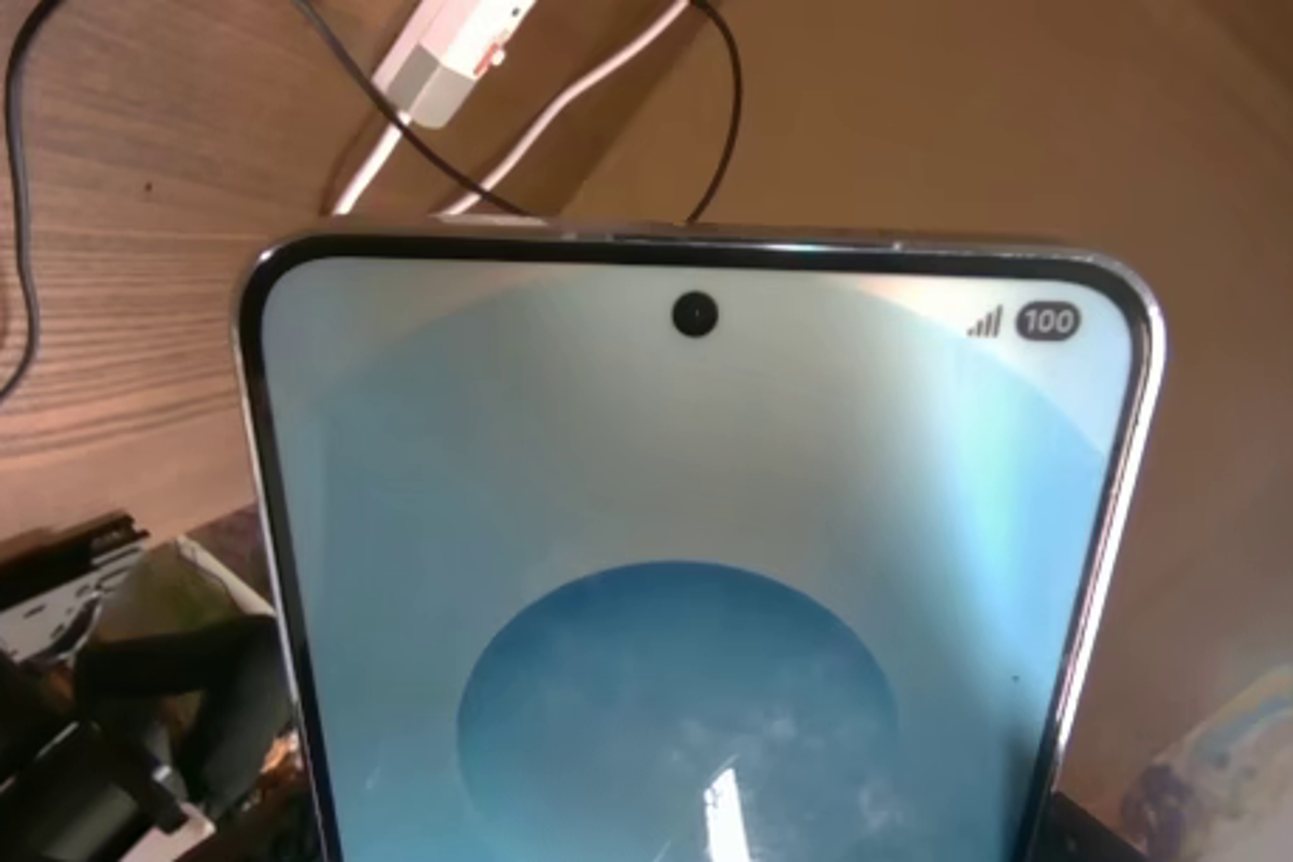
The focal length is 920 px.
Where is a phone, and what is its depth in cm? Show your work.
Pixel: (694, 477)
Edge pixels: (283, 619), (1094, 619)
Size in the image = 1094 - 283 = 811 px
Physical size ≈ 7.1 cm
Depth = focal length × physical size / size in the image = 920 × 7.1 / 811 = 8.1 cm
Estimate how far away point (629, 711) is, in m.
0.08
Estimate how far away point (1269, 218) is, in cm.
73.4
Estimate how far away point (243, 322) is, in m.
0.07
